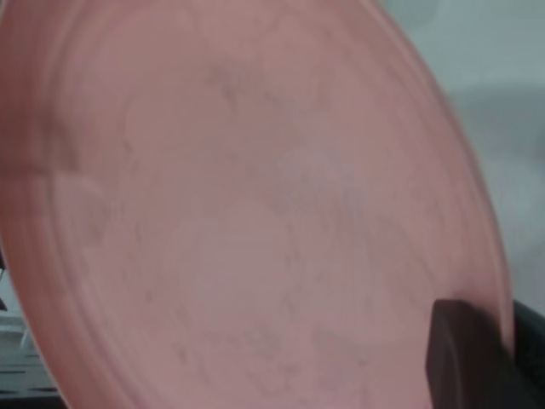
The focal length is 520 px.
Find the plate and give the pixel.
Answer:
(255, 205)

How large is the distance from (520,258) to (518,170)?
3.9cm

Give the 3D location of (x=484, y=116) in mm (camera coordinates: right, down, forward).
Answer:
(103, -44, 249)

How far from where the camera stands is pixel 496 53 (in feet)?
0.82

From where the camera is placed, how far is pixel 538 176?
22.5cm

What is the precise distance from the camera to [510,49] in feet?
0.80

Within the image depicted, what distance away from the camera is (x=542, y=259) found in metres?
0.22

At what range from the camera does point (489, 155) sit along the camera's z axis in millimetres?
244

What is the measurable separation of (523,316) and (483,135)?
153mm

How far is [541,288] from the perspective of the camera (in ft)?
0.71

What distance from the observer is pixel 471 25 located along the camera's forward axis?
26.3cm

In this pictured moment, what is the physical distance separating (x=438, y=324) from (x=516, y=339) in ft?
0.06

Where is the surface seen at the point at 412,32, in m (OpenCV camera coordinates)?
(0.081, -0.098, 0.291)

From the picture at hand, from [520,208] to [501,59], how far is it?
0.238ft

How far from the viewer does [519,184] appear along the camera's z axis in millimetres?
231
